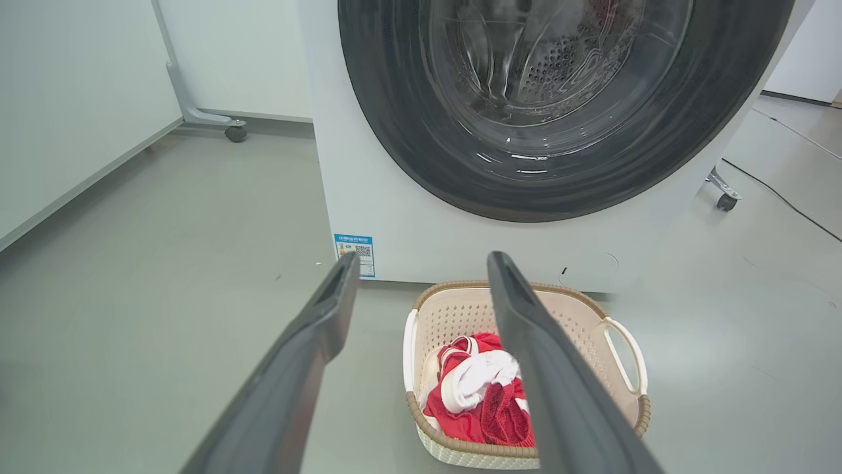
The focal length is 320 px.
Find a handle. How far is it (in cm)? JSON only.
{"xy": [609, 321], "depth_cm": 45.7}
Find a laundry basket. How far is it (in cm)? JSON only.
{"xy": [451, 313], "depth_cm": 52.1}
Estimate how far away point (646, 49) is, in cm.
38.8
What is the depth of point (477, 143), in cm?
44.8
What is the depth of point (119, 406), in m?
0.449
